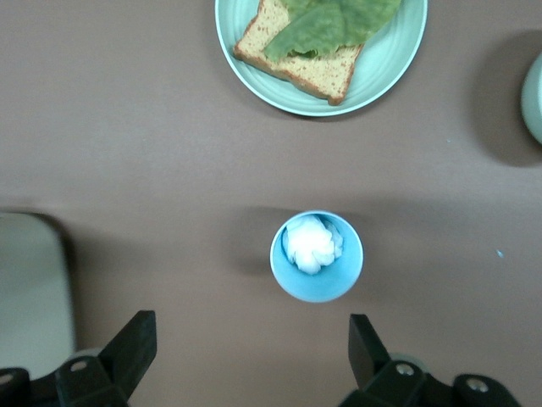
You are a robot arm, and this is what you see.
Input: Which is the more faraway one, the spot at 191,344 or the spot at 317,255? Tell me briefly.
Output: The spot at 191,344 is the farther one.
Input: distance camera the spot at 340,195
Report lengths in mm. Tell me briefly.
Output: Estimated at 347 mm.
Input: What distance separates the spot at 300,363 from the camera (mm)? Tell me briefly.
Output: Estimated at 367 mm.
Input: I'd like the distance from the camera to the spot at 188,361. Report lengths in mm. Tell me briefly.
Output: Its depth is about 371 mm.
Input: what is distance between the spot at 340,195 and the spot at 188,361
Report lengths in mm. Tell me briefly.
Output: The distance is about 252 mm.
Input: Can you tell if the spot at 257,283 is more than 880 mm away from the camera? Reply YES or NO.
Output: NO
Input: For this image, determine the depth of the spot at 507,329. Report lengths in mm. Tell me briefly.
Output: The spot at 507,329 sits about 356 mm away.
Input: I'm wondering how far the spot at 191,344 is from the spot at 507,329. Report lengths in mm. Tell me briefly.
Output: The distance is about 349 mm.
